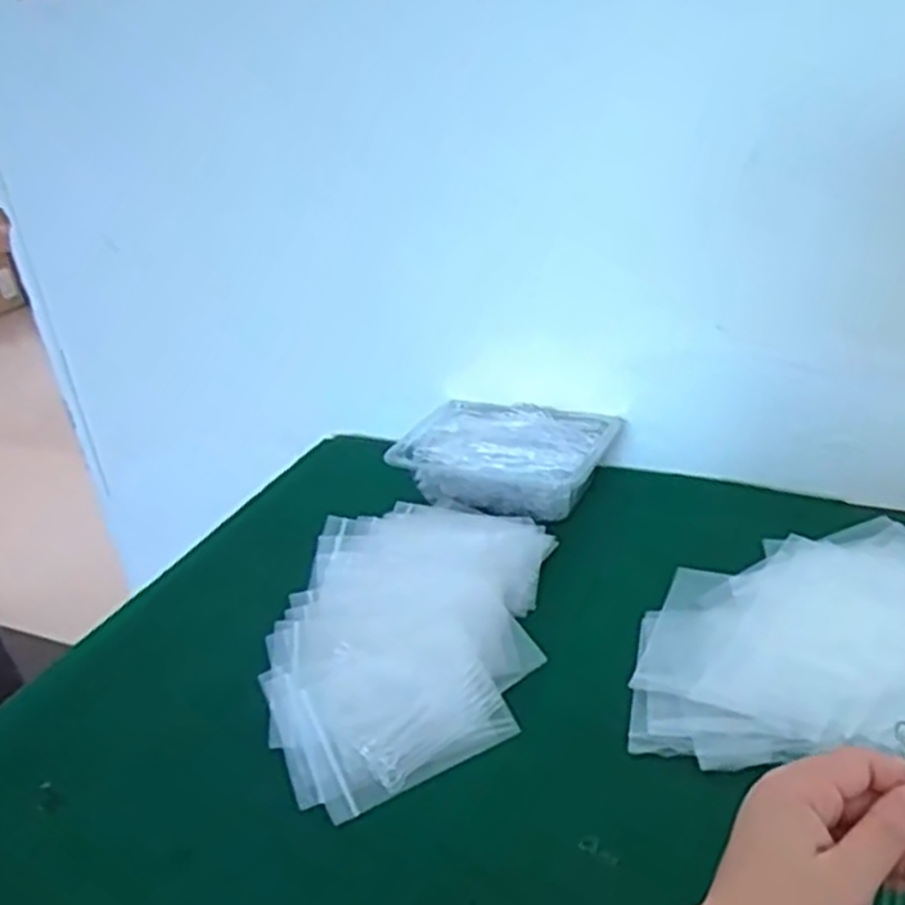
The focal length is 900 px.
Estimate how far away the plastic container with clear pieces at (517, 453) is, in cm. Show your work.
Endpoints: (391, 446), (591, 476)
Real size ≈ 17.8 cm
Apparent size = √((591 - 391)² + (476 - 446)²) = 202 px
Depth = focal length · real size / apparent size = 900 · 17.8 / 202 = 79.3 cm
